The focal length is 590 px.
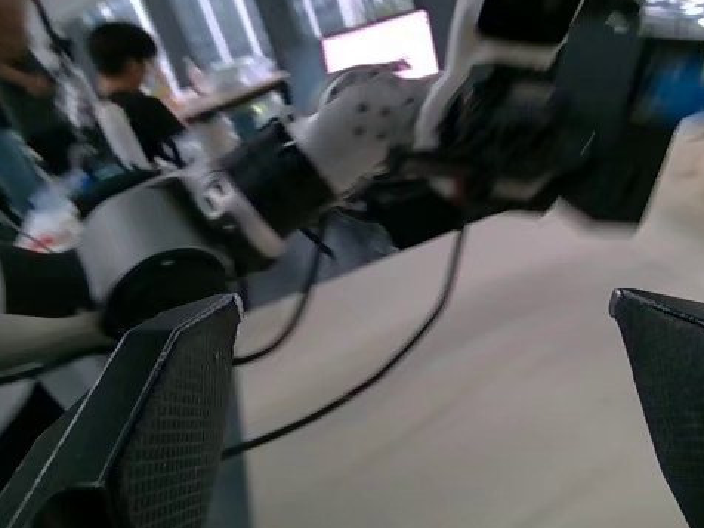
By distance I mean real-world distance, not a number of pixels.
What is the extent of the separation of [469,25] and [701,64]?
3.74 inches

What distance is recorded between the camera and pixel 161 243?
286 mm

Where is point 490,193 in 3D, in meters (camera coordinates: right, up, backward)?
(0.062, 0.032, -0.258)

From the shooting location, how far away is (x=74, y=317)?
0.293m

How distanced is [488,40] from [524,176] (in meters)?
0.058

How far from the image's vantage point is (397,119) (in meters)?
0.311

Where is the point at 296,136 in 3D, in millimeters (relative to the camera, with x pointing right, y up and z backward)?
(-29, 67, -311)

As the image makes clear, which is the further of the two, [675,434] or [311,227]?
[311,227]

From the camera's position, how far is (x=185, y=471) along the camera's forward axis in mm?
73

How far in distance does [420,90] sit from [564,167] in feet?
0.402

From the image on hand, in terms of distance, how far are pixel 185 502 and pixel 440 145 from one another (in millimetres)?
227

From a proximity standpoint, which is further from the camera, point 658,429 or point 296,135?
point 296,135

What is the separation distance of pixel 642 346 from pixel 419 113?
23.8 centimetres

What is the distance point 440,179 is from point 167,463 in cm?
22.4

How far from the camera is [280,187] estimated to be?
0.310 m

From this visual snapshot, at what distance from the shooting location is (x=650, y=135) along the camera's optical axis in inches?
7.21

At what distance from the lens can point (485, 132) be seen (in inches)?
9.62

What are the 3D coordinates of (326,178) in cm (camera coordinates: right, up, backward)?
(-1.4, 4.6, -31.6)

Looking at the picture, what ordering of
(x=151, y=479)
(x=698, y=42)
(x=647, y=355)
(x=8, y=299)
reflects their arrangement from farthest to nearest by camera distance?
(x=8, y=299), (x=698, y=42), (x=647, y=355), (x=151, y=479)

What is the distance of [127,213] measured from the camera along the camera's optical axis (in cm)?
29.7

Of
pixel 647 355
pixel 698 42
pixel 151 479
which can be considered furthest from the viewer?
pixel 698 42

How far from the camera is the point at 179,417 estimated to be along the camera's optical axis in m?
0.073

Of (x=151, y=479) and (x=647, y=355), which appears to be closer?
(x=151, y=479)
